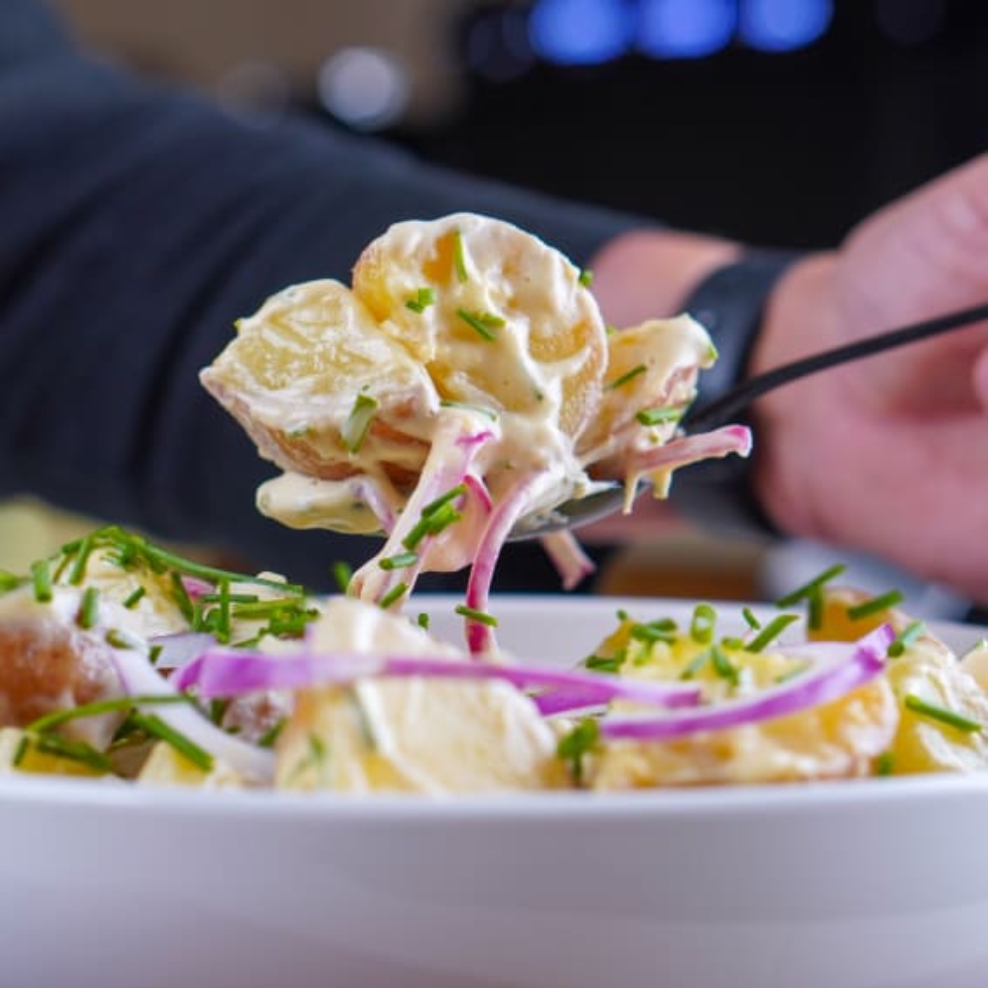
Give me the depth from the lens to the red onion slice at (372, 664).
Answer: Roughly 33.4 centimetres.
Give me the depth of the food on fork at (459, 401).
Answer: Roughly 42.6 centimetres.
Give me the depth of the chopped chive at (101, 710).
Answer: Roughly 35.8 centimetres.
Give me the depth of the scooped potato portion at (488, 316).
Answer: Roughly 42.1 centimetres.
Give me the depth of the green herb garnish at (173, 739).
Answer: Roughly 35.0 centimetres.
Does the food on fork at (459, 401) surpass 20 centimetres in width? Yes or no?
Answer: No.
